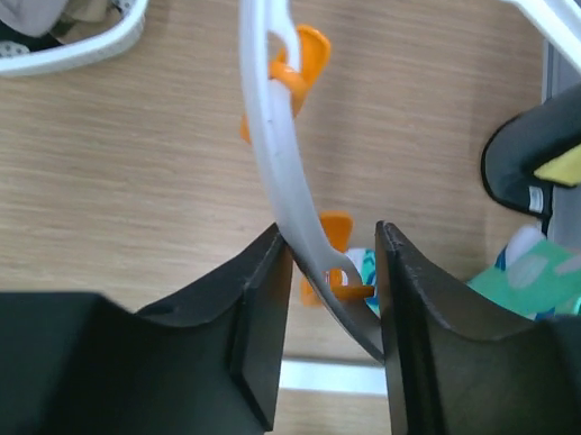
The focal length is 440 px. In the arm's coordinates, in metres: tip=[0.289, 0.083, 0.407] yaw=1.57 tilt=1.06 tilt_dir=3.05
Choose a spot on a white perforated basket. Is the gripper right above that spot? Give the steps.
White perforated basket: at (6, 62)
Where the gripper would land: (288, 247)
Offset right in the image ≈ -0.282 m
Offset up in the image ≈ 0.173 m
Image right, in the arm's axes = (cos(yaw), sin(yaw)) = (cos(1.57), sin(1.57)) = (0.001, 1.000)
Image up, in the arm's axes = (-sin(yaw), cos(yaw)) = (-1.000, 0.001)
Move = offset right × image right + offset up × image up = -0.282 × (0.001, 1.000) + 0.173 × (-1.000, 0.001) = (-0.173, -0.282) m
New position = tip + move = (0.289, 0.083) + (-0.173, -0.282) = (0.116, -0.199) m
Distance to move = √((-0.173)² + (-0.282)²) = 0.331 m
Lined up (within 0.02 m)? 0.331 ≥ 0.02, so no
